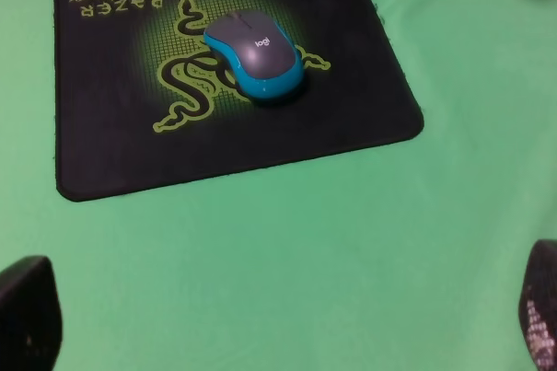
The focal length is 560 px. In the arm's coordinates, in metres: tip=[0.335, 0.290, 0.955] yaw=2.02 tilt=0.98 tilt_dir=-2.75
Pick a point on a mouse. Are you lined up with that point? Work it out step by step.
Mouse: at (255, 53)
Going straight down, the gripper lands: below the picture
Error right in the picture ≈ 0.004 m
Error up in the picture ≈ 0.247 m
Picture right, in the arm's axes = (cos(yaw), sin(yaw)) = (cos(2.02), sin(2.02)) = (-0.434, 0.901)
Picture up, in the arm's axes = (-sin(yaw), cos(yaw)) = (-0.901, -0.434)
Move = error right * picture right + error up * picture up = 0.004 * (-0.434, 0.901) + 0.247 * (-0.901, -0.434) = (-0.224, -0.104) m
Goal = tip + move = (0.335, 0.290) + (-0.224, -0.104) = (0.111, 0.186) m
Length of the move = sqrt((-0.224)^2 + (-0.104)^2) = 0.247 m
Lined up (within 0.02 m)? 0.247 >= 0.02, so no
